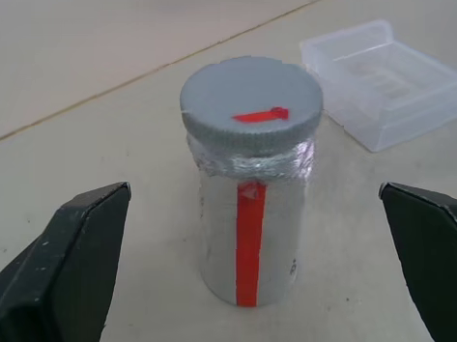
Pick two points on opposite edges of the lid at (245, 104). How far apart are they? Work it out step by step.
Real span ≈ 5.1 cm
Edge pixels: (180, 101), (321, 109)
Apparent span = √((321 − 180)² + (109 − 101)²) = 141 px
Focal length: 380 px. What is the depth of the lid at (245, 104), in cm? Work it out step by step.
Depth = focal length × real span ÷ apparent span = 380 × 5.1 ÷ 141 = 13.7 cm
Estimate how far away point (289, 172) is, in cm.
14.4
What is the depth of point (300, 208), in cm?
17.0
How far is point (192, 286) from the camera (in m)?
0.200
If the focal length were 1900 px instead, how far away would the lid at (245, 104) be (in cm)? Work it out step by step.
Depth = focal length × real span ÷ apparent span = 1900 × 5.1 ÷ 141 = 68.7 cm
